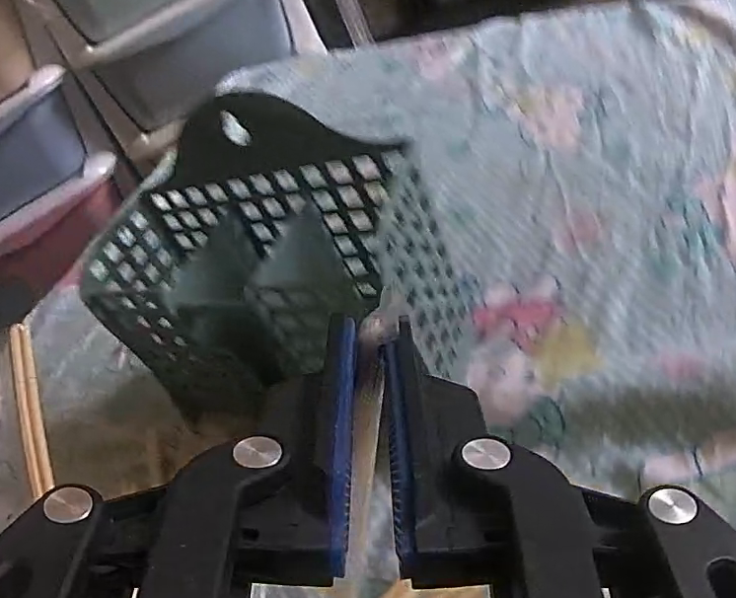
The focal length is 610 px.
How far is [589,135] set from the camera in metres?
0.407

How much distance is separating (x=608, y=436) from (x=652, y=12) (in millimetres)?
447

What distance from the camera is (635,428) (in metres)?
0.248

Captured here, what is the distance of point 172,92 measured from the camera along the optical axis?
0.808m

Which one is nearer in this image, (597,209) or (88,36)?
(597,209)

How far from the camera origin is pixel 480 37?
584 mm

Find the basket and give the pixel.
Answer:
[265, 248]

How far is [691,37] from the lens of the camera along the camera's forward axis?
44.2cm

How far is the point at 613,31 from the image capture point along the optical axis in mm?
498

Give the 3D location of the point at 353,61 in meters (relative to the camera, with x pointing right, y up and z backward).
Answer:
(-0.017, 0.272, -0.660)

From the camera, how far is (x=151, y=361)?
0.327m

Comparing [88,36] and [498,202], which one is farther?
[88,36]

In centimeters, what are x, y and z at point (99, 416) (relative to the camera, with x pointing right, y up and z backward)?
(-18.2, -8.7, -38.3)

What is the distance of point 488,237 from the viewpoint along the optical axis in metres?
0.376

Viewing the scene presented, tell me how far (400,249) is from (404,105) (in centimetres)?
34.8

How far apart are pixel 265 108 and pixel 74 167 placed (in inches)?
28.01

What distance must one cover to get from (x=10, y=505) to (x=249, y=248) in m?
0.251
